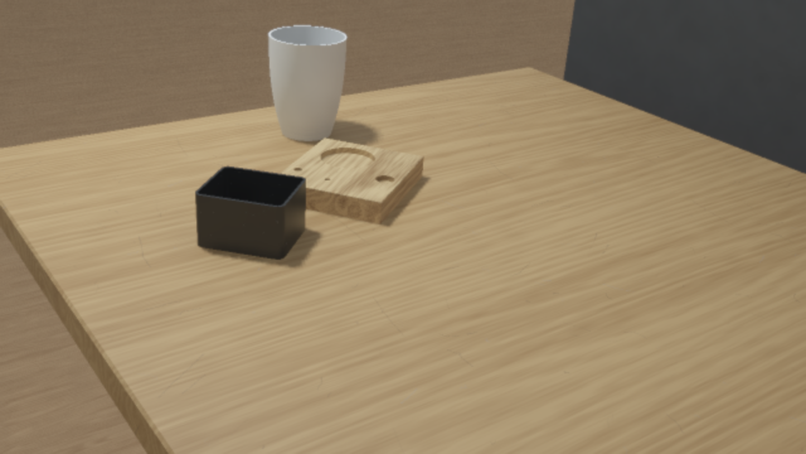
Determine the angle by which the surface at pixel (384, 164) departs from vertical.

90 deg.

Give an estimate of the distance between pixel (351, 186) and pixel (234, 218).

12.4 centimeters.

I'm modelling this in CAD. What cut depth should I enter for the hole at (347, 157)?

0.6 centimeters.

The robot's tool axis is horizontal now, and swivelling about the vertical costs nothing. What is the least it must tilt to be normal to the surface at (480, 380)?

90 deg.

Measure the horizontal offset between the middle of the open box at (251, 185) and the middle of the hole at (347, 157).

14.3 centimeters.

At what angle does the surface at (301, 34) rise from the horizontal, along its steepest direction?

90 deg.

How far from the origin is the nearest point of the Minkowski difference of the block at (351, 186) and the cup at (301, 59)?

4.0 centimeters.

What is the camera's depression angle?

26 deg.

